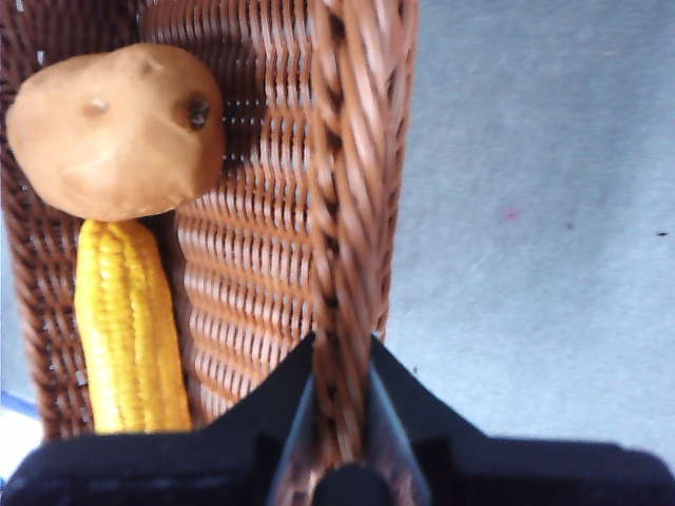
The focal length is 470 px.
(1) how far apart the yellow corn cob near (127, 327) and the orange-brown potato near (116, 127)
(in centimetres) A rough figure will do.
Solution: around 9 cm
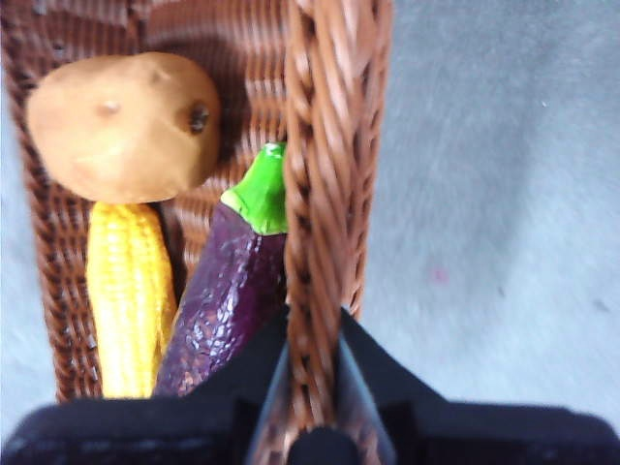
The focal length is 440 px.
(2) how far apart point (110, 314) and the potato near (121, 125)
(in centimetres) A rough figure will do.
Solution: around 9 cm
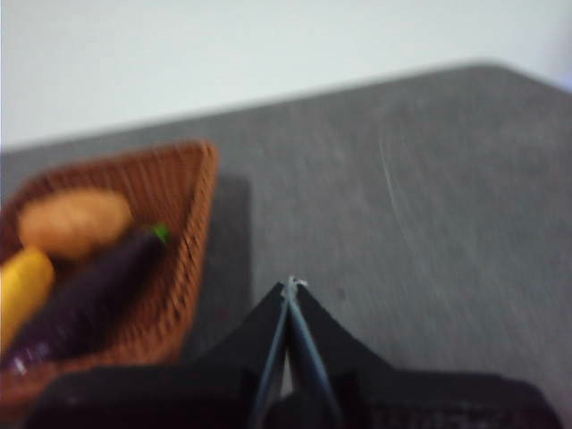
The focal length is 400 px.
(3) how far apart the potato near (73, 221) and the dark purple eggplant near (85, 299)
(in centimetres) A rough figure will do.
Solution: around 9 cm
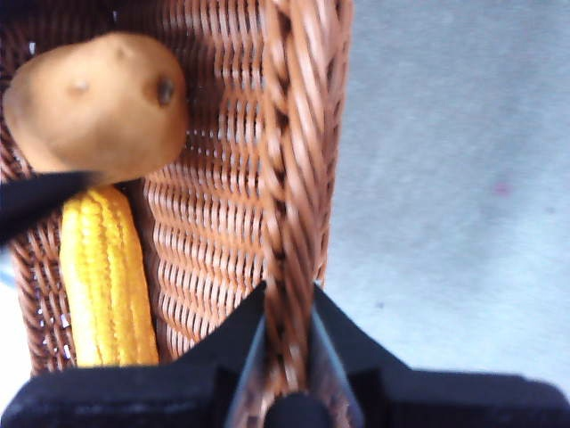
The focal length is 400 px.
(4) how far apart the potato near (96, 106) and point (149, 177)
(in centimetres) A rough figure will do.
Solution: around 7 cm
